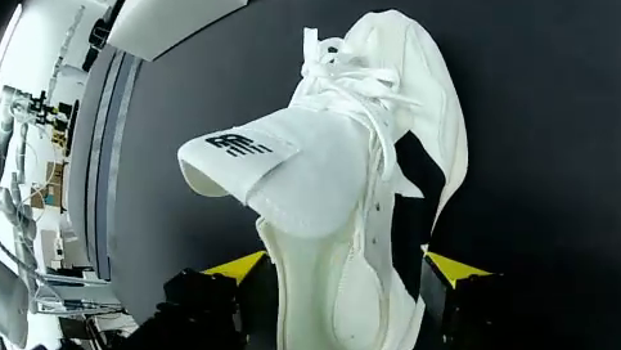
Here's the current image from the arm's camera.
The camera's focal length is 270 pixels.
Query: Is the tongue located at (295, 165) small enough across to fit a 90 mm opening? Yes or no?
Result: yes
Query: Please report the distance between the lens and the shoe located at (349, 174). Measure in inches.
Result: The shoe located at (349, 174) is at a depth of 4.1 in.
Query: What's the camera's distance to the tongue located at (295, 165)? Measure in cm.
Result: The distance from the camera to the tongue located at (295, 165) is 9.0 cm.
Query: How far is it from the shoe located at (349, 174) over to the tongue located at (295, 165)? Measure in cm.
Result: The straight-line distance between the shoe located at (349, 174) and the tongue located at (295, 165) is 2.3 cm.
